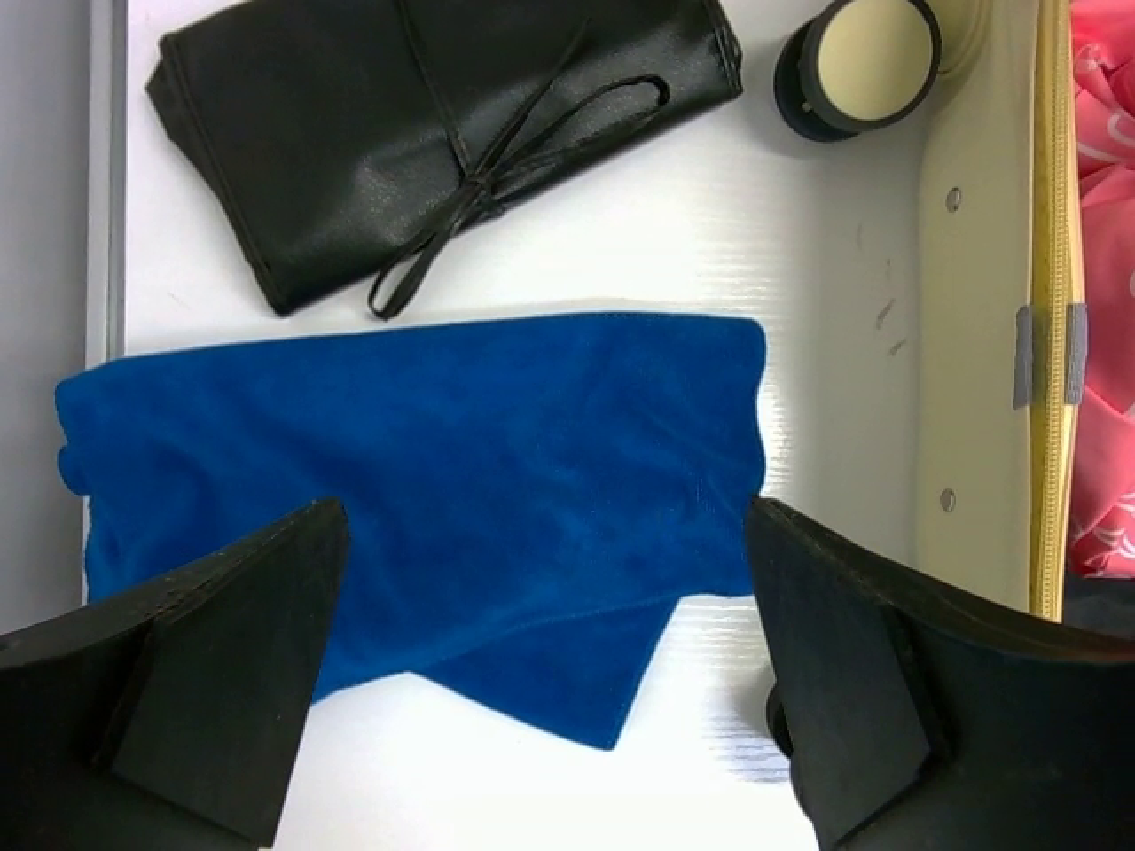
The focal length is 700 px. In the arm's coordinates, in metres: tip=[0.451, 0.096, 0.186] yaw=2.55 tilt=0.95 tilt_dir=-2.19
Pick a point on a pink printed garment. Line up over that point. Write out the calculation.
Pink printed garment: pixel (1102, 536)
Spot straight below the gripper: (546, 494)
Error right in the picture: about 0.211 m
Error up in the picture: about -0.017 m
Picture right, in the arm's axes = (cos(yaw), sin(yaw)) = (cos(2.55), sin(2.55)) = (-0.830, 0.558)
Picture up, in the arm's axes = (-sin(yaw), cos(yaw)) = (-0.558, -0.830)
Move = error right * picture right + error up * picture up = 0.211 * (-0.830, 0.558) + (-0.017) * (-0.558, -0.830) = (-0.166, 0.132) m
New position = tip + move = (0.451, 0.096) + (-0.166, 0.132) = (0.285, 0.228) m
Distance to move = sqrt((-0.166)^2 + 0.132^2) = 0.212 m
Lined up before moving (within 0.02 m)? 0.212 >= 0.02, so no
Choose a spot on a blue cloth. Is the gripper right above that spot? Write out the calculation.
Blue cloth: pixel (545, 477)
Spot straight below the gripper: (546, 494)
Error right in the picture: about -0.001 m
Error up in the picture: about 0.008 m
Picture right, in the arm's axes = (cos(yaw), sin(yaw)) = (cos(2.55), sin(2.55)) = (-0.830, 0.558)
Picture up, in the arm's axes = (-sin(yaw), cos(yaw)) = (-0.558, -0.830)
Move = error right * picture right + error up * picture up = -0.001 * (-0.830, 0.558) + 0.008 * (-0.558, -0.830) = (-0.004, -0.007) m
New position = tip + move = (0.451, 0.096) + (-0.004, -0.007) = (0.447, 0.089) m
Distance to move = sqrt((-0.004)^2 + (-0.007)^2) = 0.008 m
Lined up (within 0.02 m)? 0.008 < 0.02, so yes
